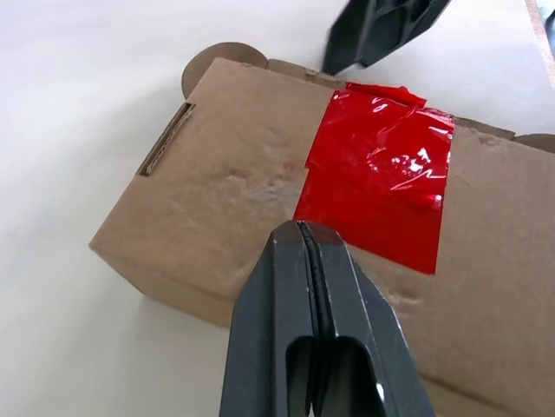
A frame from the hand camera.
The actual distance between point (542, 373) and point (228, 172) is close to 101 mm.
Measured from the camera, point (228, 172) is 110 mm away.
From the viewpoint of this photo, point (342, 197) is 107 mm away.
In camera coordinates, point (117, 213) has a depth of 101 mm.
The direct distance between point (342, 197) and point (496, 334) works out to 56 mm.
